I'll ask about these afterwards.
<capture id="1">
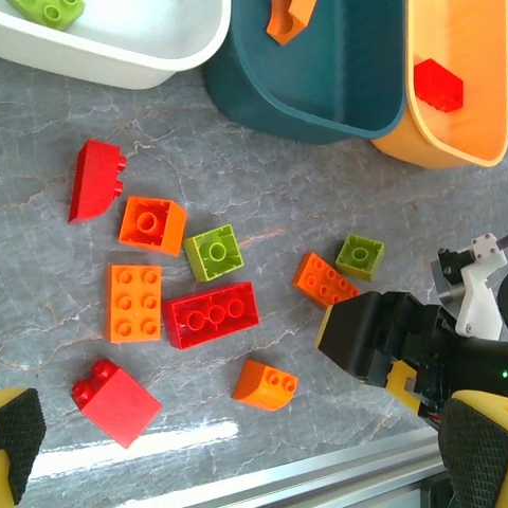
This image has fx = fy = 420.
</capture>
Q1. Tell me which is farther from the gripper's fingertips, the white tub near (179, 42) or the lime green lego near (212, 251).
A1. white tub

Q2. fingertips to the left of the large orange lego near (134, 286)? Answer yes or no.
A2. no

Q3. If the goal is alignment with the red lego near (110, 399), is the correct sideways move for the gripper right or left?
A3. left

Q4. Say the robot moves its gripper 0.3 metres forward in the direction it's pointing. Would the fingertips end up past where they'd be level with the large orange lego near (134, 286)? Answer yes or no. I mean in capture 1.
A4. yes

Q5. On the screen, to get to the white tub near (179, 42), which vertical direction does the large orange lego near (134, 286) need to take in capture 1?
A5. up

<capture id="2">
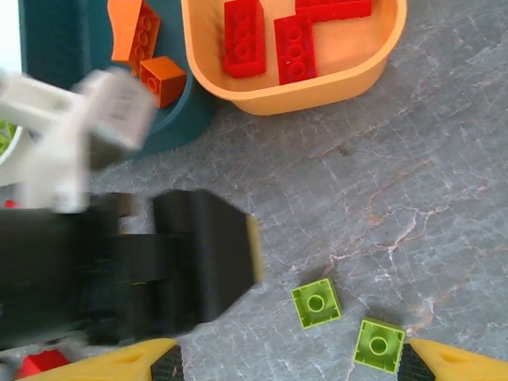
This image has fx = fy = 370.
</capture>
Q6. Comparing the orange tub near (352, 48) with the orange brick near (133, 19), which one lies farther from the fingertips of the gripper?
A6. orange brick

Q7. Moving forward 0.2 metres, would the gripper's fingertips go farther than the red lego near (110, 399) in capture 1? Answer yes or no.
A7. yes

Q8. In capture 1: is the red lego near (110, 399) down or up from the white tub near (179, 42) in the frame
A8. down

